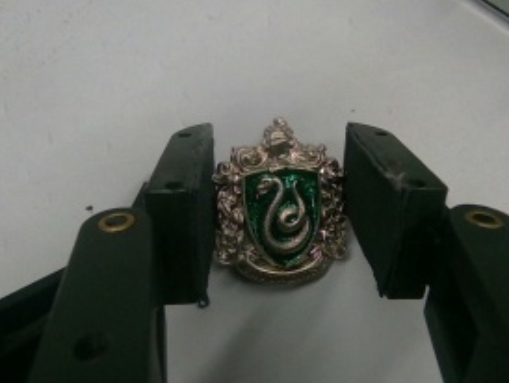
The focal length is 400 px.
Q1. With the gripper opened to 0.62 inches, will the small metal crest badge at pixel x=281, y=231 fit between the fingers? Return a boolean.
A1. false

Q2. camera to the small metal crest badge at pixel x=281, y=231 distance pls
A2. about 3.5 inches

